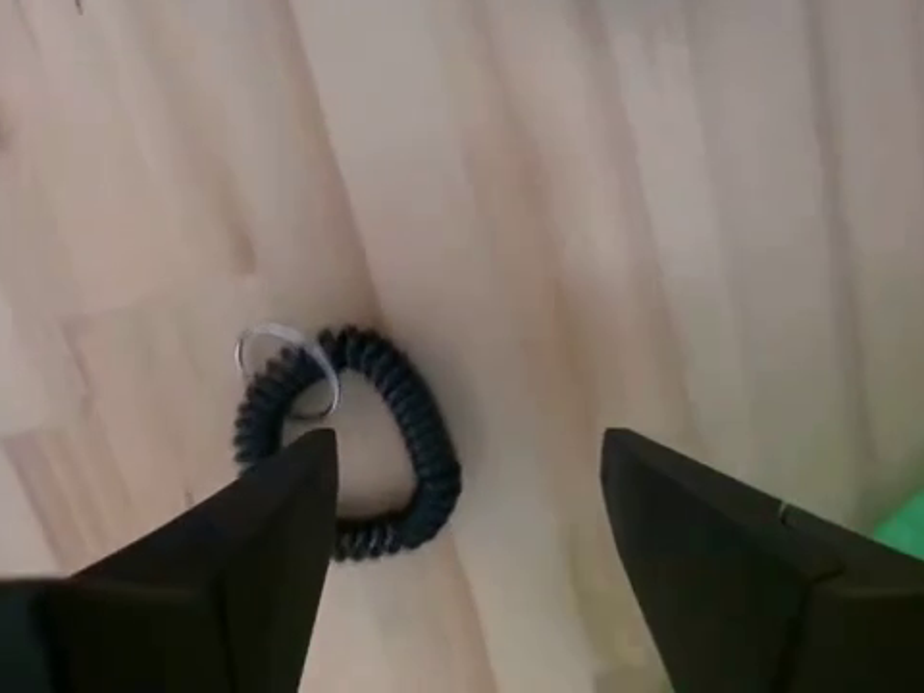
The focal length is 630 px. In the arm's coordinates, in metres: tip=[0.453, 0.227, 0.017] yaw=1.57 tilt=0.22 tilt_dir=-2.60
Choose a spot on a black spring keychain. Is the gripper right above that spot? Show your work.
Black spring keychain: pixel (422, 434)
Where the gripper would land: (476, 434)
Error right in the picture ≈ -0.011 m
Error up in the picture ≈ 0.001 m
Picture right, in the arm's axes = (cos(yaw), sin(yaw)) = (cos(1.57), sin(1.57)) = (0.001, 1.000)
Picture up, in the arm's axes = (-sin(yaw), cos(yaw)) = (-1.000, 0.001)
Move = error right × picture right + error up × picture up = -0.011 × (0.001, 1.000) + 0.001 × (-1.000, 0.001) = (-0.001, -0.011) m
Goal = tip + move = (0.453, 0.227) + (-0.001, -0.011) = (0.452, 0.216) m
Length of the move = √((-0.001)² + (-0.011)²) = 0.011 m
Lined up (within 0.02 m)? 0.011 < 0.02, so yes
